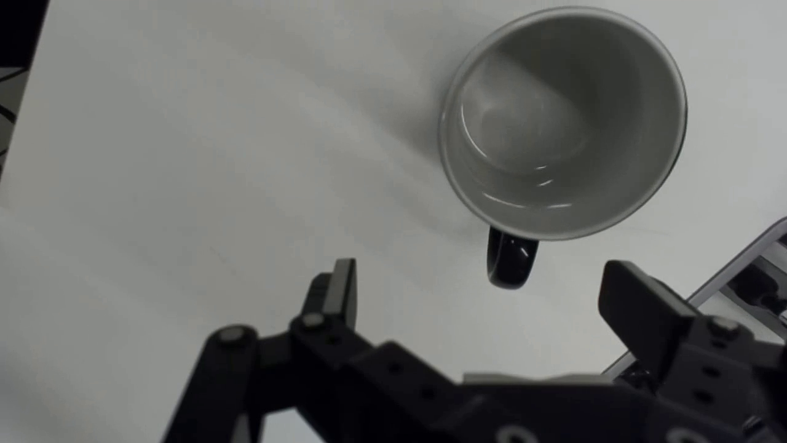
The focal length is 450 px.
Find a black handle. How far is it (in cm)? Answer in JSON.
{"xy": [512, 250], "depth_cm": 21.5}
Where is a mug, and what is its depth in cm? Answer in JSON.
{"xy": [564, 112], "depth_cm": 25.1}
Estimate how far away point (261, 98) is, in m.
0.278
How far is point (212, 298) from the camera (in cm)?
33.8
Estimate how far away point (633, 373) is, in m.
0.305
